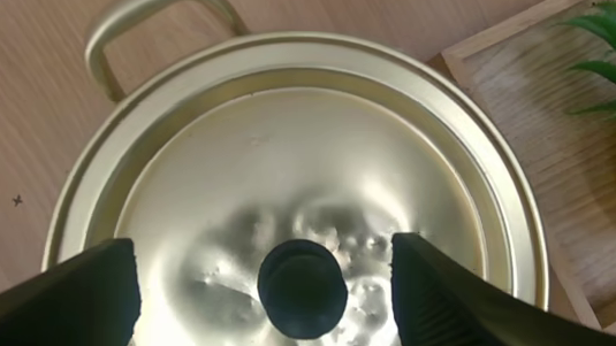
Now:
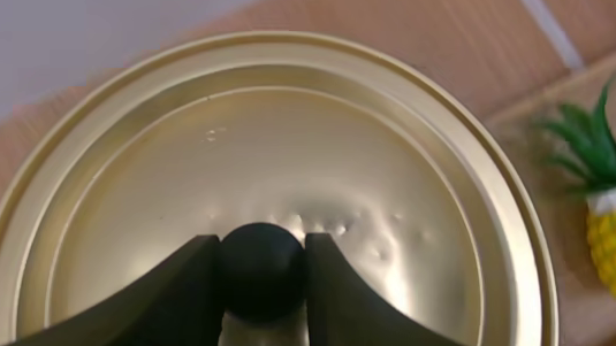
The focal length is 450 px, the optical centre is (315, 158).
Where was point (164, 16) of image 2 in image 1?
out of view
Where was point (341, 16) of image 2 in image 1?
out of view
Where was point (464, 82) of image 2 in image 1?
out of view
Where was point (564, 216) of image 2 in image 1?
[593, 140]
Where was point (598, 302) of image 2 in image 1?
out of view
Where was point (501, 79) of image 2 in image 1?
out of view
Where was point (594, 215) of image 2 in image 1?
out of view
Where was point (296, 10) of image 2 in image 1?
out of view
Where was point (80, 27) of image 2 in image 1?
out of view
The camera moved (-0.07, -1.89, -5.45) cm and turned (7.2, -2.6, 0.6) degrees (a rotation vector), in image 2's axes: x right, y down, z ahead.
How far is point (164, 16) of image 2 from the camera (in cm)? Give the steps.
Match in image 1: out of view, so can't triangulate
Depth ≈ 30.5 cm
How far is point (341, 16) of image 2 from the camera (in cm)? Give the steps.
Match in image 1: out of view, so can't triangulate
Depth ≈ 31.1 cm
